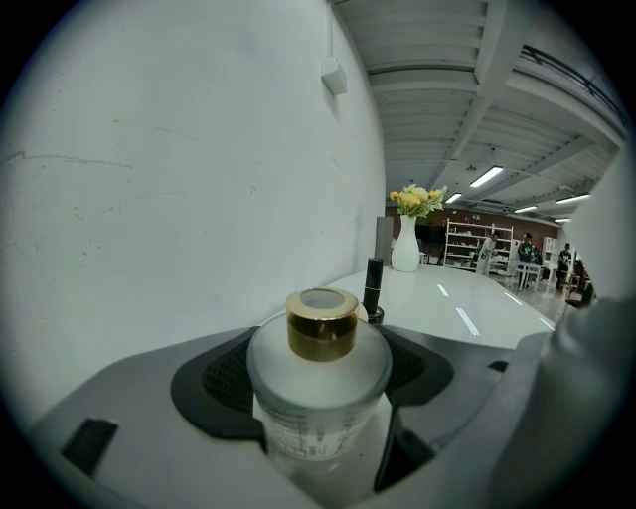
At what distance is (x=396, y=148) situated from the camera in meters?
2.282

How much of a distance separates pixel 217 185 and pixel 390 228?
1258 mm

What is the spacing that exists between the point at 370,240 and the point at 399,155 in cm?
277.3

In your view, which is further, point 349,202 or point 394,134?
point 394,134

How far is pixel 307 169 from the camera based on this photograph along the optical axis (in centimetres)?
25.6

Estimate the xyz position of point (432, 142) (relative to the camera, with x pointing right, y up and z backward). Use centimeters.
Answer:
(197.7, 193.5, -182.8)

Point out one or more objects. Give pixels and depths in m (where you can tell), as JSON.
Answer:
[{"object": "white vase", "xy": [405, 246], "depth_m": 0.487}, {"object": "small bottle", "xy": [319, 383]}, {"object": "short gold collar", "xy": [323, 325], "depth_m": 0.057}]

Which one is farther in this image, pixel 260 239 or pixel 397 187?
pixel 397 187

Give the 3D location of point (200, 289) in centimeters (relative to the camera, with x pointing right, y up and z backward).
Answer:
(-11.1, -3.3, -12.0)

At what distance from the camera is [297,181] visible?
23.6cm

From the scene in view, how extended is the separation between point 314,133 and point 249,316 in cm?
35.0

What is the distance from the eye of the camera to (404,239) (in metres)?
0.489

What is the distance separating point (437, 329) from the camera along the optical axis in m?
0.177

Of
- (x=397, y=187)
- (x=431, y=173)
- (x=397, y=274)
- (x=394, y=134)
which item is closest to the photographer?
(x=397, y=274)

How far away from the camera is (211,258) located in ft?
0.424

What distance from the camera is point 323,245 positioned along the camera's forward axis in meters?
0.348

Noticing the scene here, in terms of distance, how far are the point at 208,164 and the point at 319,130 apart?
10.74 inches

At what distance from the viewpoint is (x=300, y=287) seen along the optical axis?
11.03 inches
